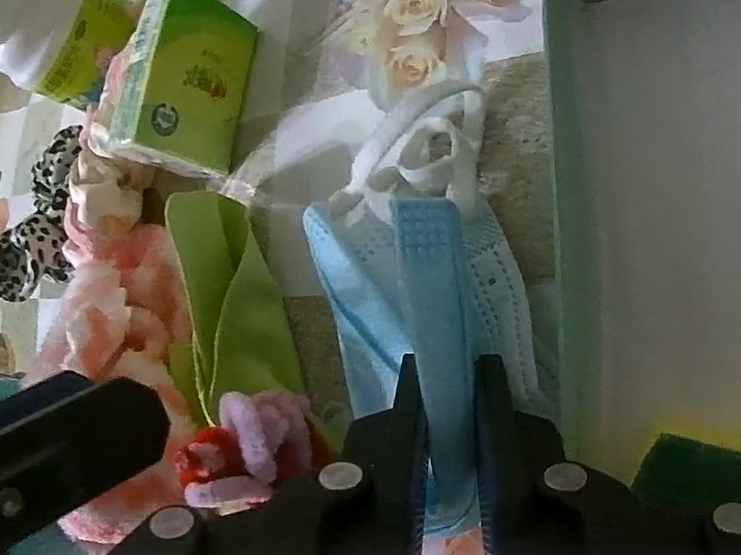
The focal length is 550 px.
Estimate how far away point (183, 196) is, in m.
0.161
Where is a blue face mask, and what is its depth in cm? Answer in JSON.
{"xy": [413, 259], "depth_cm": 11.2}
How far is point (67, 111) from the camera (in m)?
0.269
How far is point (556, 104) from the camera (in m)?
0.128
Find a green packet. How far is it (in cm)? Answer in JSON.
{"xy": [190, 49], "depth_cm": 17.1}
